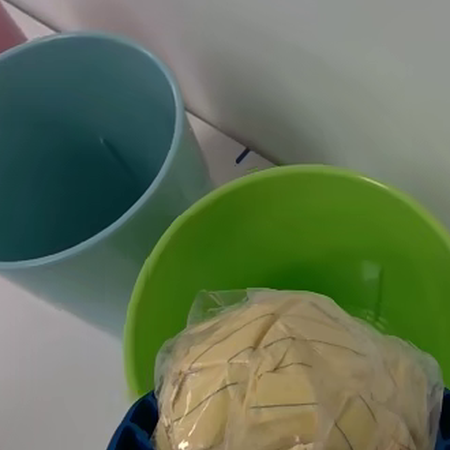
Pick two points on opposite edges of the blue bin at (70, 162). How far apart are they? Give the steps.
True size ≈ 16.8 cm
Edges: (17, 284), (136, 43)
Size in the image = sqrt((136 - 17)^2 + (284 - 43)^2) = 269 px
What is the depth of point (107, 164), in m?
0.465
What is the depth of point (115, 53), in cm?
36.5
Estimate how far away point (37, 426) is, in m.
0.453
